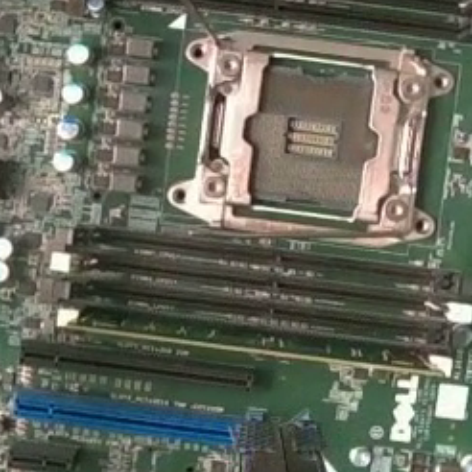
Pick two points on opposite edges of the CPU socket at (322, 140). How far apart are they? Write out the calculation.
Physical size ≈ 8.4 cm
Endpoints: (202, 126), (419, 152)
Apparent size = √((419 − 202)² + (152 − 126)²) = 219 px
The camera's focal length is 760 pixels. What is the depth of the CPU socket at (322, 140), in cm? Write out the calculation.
Depth = focal length × physical size ÷ apparent size = 760 × 8.4 ÷ 219 = 29.2 cm
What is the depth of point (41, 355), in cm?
29.1
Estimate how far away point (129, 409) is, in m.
0.296
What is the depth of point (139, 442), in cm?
30.1
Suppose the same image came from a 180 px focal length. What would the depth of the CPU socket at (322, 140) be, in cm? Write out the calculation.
Depth = focal length × physical size ÷ apparent size = 180 × 8.4 ÷ 219 = 6.9 cm
